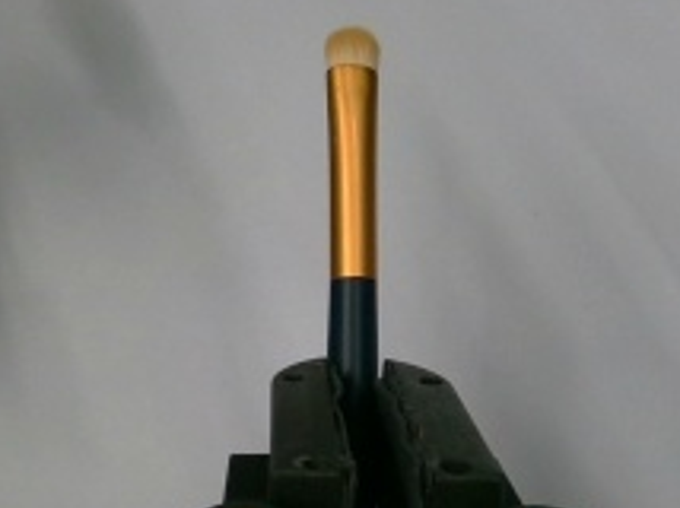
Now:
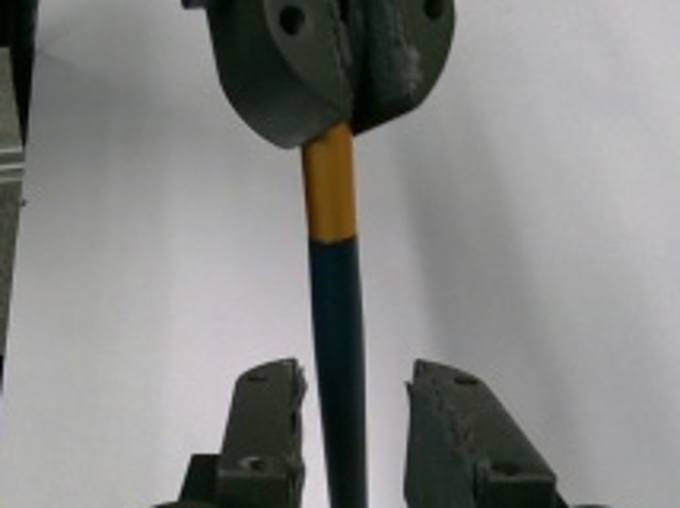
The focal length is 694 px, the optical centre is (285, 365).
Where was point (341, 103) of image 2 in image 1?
moved
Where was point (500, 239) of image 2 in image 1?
[187, 217]
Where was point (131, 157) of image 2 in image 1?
out of view
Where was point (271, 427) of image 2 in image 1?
on the gripper
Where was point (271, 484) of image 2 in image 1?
on the gripper
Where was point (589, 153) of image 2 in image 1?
[270, 72]
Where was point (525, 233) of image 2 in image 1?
[213, 200]
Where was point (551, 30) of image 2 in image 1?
out of view
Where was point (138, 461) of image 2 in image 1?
out of view
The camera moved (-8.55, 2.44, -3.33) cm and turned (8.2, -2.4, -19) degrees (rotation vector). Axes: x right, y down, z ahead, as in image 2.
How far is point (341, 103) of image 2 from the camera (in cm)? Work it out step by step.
In image 1: it moved, so can't triangulate
Depth by eye: about 8.0 cm
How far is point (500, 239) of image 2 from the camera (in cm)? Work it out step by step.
In image 1: (187, 217)
Lens distortion: small
Without the rotation = (187, 217) rotated by (-8.2, 2.4, 19) degrees = (254, 299)
Parallax in x = 254 - 500 = -246 px
Pixels from centre = 254 - 285 = -31 px
Depth = (focal length * move right - pixels from centre * move ahead) / parallax = (694 * (-8.55) - (-31) * (-3.33)) / (-246) = (-5933.7 - 103.23) / (-246) = -6036.93 / (-246) = 24.5 cm
